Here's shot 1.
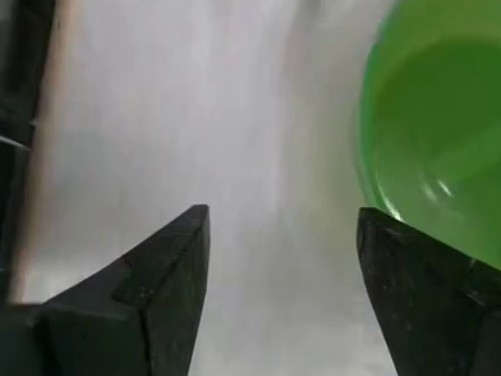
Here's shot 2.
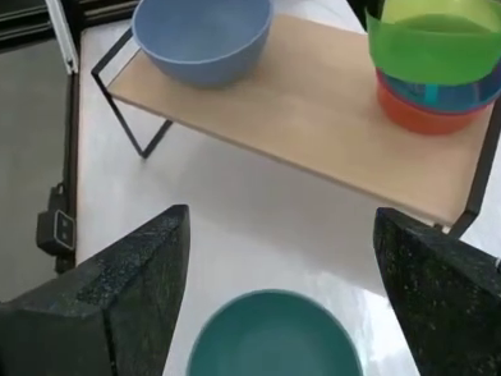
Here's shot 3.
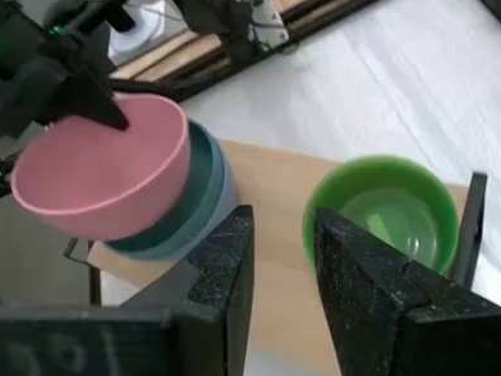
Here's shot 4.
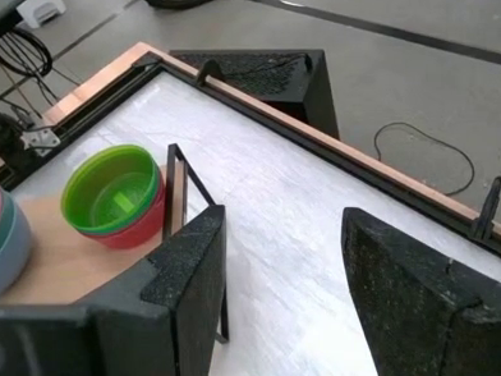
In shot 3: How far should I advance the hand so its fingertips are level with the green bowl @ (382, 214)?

That'd be 22.5cm.

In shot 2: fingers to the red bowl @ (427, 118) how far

Close to 31.6cm.

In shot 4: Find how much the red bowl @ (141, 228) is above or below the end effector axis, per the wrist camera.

I'd say 18.7cm down.

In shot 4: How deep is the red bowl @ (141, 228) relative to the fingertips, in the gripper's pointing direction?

Estimated 30.9cm.

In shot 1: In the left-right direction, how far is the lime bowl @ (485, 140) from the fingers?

That's 7.8cm to the right.

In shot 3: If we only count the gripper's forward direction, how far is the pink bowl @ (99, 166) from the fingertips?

27.7cm along the approach axis.

